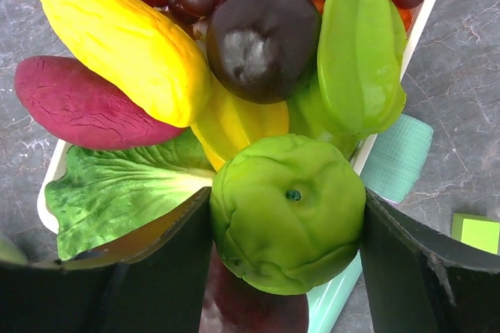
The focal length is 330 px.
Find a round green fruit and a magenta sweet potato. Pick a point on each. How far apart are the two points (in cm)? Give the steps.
Round green fruit: at (288, 214), depth ≈ 11.1 cm
Magenta sweet potato: at (77, 102), depth ≈ 18.8 cm
Offset in the image plane ≈ 13.4 cm
Depth offset = 18.8 - 11.1 = 7.7 cm
Straight-line distance = √(offset in the image plane² + depth offset²) = √(13.4² + 7.7²) = 15.5 cm
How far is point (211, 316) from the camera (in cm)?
14.8
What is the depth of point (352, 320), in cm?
27.6
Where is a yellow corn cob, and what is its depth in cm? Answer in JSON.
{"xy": [115, 43], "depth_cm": 15.9}
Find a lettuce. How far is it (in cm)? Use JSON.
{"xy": [123, 189], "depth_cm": 20.5}
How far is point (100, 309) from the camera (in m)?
0.058
